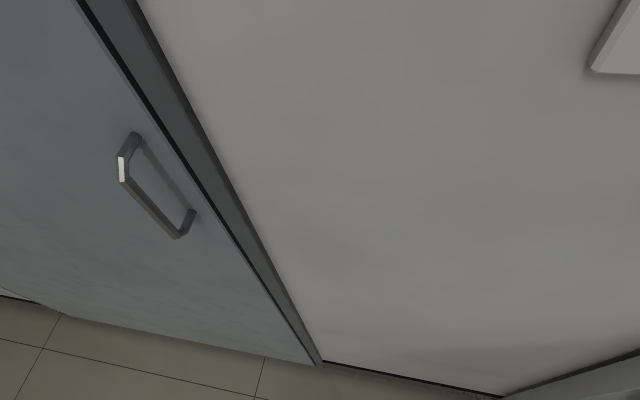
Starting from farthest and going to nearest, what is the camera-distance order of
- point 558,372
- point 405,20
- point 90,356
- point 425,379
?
1. point 90,356
2. point 425,379
3. point 558,372
4. point 405,20

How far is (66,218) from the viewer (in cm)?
51.1

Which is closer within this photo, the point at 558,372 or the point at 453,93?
the point at 453,93

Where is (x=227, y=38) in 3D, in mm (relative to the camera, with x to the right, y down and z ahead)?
(-54, -95, 224)

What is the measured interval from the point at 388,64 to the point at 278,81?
7.1cm

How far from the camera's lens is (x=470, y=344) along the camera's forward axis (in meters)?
0.68

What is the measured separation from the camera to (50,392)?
4.215 ft

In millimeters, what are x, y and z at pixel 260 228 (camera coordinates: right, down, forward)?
(-69, 33, 442)

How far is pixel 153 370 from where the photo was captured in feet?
4.23

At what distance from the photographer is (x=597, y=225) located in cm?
30.6

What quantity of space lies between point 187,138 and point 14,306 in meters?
1.65

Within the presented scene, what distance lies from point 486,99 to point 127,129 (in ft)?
0.87

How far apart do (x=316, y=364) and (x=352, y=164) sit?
1.06 m

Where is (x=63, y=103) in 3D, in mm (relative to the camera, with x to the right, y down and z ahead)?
(-196, -74, 291)

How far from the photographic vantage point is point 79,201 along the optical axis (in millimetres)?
451

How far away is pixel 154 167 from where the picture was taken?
0.35 meters

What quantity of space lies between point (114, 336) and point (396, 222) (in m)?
1.37

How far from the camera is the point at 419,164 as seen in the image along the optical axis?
0.29 metres

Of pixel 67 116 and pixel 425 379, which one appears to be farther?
pixel 425 379

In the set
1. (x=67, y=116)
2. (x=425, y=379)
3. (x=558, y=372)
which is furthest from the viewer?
(x=425, y=379)

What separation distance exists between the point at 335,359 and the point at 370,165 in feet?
3.13

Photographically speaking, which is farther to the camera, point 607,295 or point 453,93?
point 607,295

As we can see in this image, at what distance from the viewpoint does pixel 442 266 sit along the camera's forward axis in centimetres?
42.9
